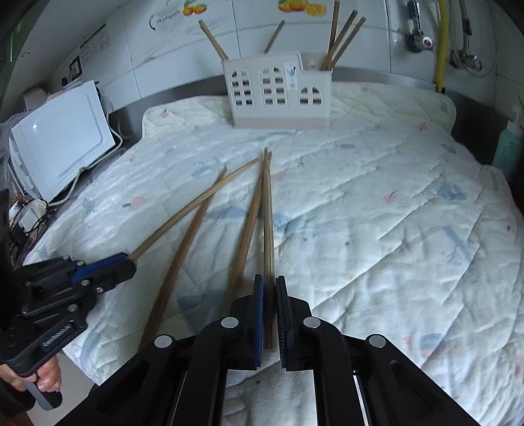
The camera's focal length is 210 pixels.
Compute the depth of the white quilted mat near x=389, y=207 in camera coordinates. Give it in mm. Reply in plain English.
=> It's 174 millimetres away.
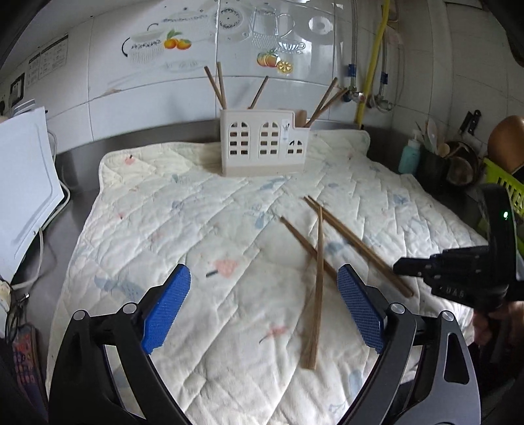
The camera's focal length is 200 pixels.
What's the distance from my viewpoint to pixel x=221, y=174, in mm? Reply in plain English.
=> Approximately 430 millimetres.
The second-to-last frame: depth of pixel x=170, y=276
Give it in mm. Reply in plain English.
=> Depth: 147 millimetres.
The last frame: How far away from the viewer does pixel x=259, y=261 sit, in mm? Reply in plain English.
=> Maybe 228 millimetres.
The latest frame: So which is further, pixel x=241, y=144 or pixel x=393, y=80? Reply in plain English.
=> Pixel x=393, y=80 is the farther one.
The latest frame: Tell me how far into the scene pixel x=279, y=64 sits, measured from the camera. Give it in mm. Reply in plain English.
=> About 417 millimetres from the camera.
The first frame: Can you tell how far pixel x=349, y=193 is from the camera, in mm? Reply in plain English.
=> Depth: 197 millimetres.
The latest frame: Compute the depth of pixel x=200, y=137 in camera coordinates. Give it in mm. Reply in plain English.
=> About 438 millimetres from the camera.
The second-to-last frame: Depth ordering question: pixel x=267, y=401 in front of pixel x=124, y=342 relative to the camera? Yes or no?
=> yes
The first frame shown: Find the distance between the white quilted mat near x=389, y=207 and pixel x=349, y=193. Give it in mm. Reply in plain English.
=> Approximately 42 millimetres.
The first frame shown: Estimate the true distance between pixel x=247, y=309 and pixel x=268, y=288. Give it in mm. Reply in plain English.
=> About 46 millimetres apart.
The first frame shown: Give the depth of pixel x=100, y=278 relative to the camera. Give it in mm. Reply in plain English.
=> About 125 millimetres.
